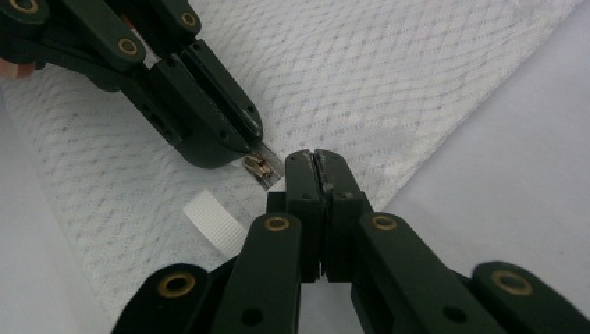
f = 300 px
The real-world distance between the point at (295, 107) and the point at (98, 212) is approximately 9.1 centimeters.
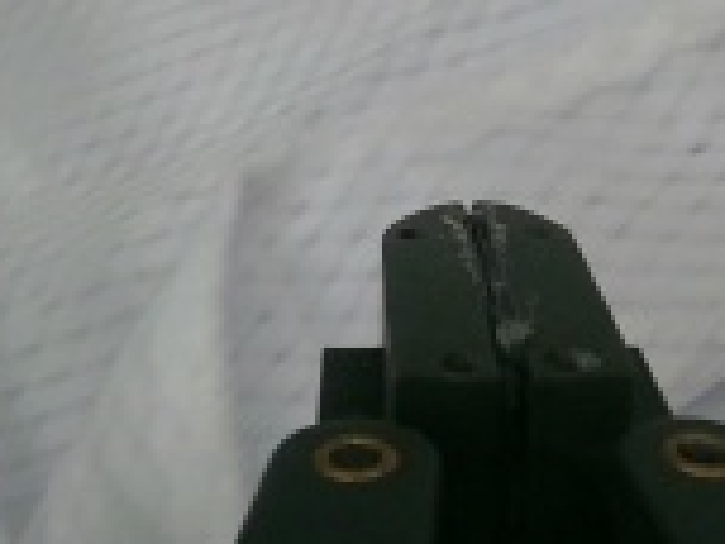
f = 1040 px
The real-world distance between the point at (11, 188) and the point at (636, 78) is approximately 11.9 centimeters.
